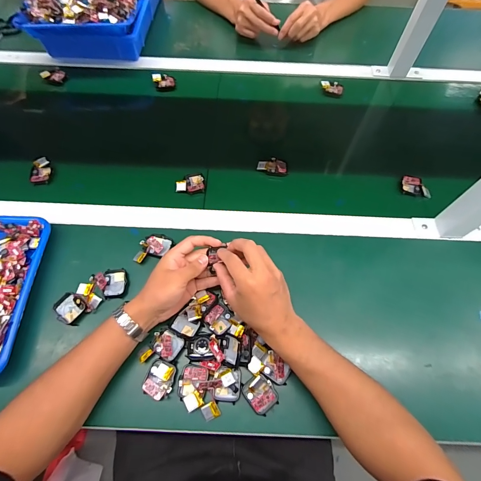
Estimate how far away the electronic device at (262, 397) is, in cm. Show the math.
Opposite edges: (250, 380), (271, 408)
Physical size ≈ 4.8 cm
Apparent size = √((271 − 250)² + (408 − 380)²) = 35 px
Focal length ≈ 290 px
Depth = focal length × physical size ÷ apparent size = 290 × 4.8 ÷ 35 = 39.8 cm
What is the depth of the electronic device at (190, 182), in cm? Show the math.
Opposite edges: (175, 186), (205, 183)
Physical size ≈ 5.8 cm
Apparent size = √((205 − 175)² + (186 − 183)²) = 30 px
Depth = focal length × physical size ÷ apparent size = 290 × 5.8 ÷ 30 = 56.1 cm
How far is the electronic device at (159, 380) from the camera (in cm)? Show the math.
Opposite edges: (169, 362), (152, 398)
Physical size ≈ 5.5 cm
Apparent size = √((169 − 152)² + (398 − 362)²) = 40 px
Depth = focal length × physical size ÷ apparent size = 290 × 5.5 ÷ 40 = 39.9 cm
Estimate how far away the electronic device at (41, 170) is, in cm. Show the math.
Opposite edges: (41, 156), (41, 184)
Physical size ≈ 5.4 cm
Apparent size = 184 − 156 = 28 px
Depth = focal length × physical size ÷ apparent size = 290 × 5.4 ÷ 28 = 55.9 cm
